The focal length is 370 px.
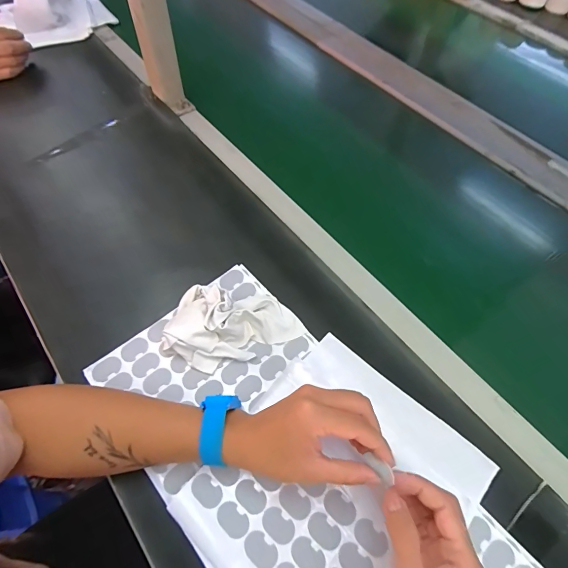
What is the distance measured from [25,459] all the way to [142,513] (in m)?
0.11

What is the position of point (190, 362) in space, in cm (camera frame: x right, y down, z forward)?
(-9.7, 8.1, 37.8)

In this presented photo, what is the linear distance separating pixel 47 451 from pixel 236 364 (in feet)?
0.57

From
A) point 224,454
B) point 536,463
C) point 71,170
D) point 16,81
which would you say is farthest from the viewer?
point 16,81

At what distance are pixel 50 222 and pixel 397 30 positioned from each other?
1411 mm

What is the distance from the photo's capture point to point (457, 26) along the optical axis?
0.95m

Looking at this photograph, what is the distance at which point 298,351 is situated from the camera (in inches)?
15.31

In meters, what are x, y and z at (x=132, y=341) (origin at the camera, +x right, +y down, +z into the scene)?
(-0.163, 0.062, 0.394)

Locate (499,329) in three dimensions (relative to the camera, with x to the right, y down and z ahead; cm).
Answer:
(24.2, 5.1, 41.3)

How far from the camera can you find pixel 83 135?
57.5cm

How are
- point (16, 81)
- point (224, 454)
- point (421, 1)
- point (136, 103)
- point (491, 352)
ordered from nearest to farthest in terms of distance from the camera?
point (224, 454) → point (491, 352) → point (136, 103) → point (16, 81) → point (421, 1)

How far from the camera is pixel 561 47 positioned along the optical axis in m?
0.77

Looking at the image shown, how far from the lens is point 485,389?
365 mm

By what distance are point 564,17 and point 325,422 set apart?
1.11 meters

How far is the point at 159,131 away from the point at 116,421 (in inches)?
17.42

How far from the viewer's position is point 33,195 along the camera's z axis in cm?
51.1

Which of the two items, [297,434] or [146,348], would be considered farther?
[146,348]

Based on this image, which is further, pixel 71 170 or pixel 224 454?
pixel 71 170

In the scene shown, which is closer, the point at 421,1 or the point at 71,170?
the point at 71,170

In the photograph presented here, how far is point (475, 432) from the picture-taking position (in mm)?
345

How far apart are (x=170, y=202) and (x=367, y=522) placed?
1.393ft

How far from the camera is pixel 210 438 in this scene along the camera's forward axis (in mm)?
295

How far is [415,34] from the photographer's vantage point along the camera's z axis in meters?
1.31
